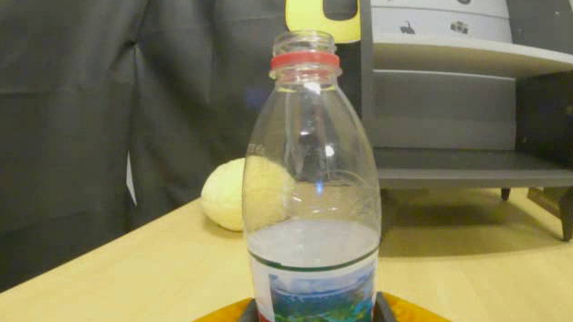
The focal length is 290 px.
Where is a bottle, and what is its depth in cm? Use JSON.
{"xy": [309, 169], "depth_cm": 10.7}
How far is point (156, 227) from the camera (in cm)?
50.5
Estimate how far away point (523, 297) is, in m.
0.255
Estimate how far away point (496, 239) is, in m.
0.427
